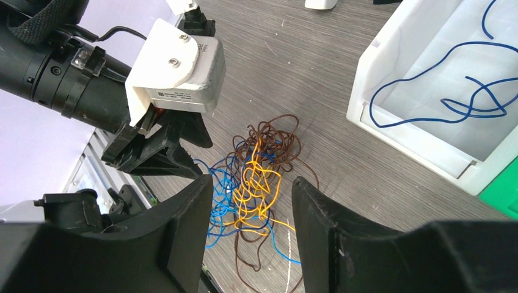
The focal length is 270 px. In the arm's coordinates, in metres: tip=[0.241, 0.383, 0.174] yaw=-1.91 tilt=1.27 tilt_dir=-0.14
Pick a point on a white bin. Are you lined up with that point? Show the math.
White bin: at (407, 55)
Spot straight below the gripper: (335, 208)
Gap right in the image: about 0.091 m
Gap up in the image: about 0.129 m
Image right, in the arm's axes = (cos(yaw), sin(yaw)) = (cos(-1.91), sin(-1.91)) = (-0.333, -0.943)
Image up, in the arm's axes = (-sin(yaw), cos(yaw)) = (0.943, -0.333)
Move = gap right * image right + gap up * image up = 0.091 * (-0.333, -0.943) + 0.129 * (0.943, -0.333) = (0.091, -0.129) m
New position = tip + move = (0.241, 0.383) + (0.091, -0.129) = (0.332, 0.254) m
Distance to move = sqrt(0.091^2 + (-0.129)^2) = 0.158 m
Lined up (within 0.02 m)? 0.158 >= 0.02, so no
